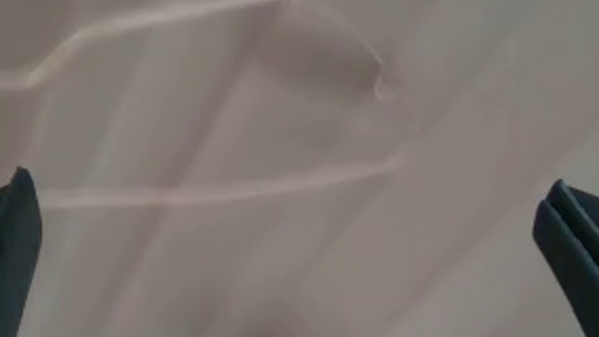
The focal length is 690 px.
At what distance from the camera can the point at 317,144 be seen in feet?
2.404

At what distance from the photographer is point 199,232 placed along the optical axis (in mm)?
801

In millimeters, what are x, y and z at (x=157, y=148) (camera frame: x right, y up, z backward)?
(-150, 20, -712)

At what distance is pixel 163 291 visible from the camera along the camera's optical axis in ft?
2.771

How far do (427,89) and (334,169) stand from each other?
136 mm

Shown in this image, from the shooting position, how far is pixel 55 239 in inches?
30.45

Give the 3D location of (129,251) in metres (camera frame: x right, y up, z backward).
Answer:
(-0.207, -0.101, -0.812)

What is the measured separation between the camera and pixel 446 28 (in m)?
0.660

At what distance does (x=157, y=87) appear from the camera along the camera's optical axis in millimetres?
662

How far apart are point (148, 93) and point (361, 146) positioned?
8.78 inches

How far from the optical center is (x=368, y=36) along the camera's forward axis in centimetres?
65.2

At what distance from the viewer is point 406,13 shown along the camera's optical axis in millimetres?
643

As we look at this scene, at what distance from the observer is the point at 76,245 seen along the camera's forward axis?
31.21 inches

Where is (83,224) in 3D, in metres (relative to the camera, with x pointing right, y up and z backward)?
(-0.251, -0.065, -0.773)
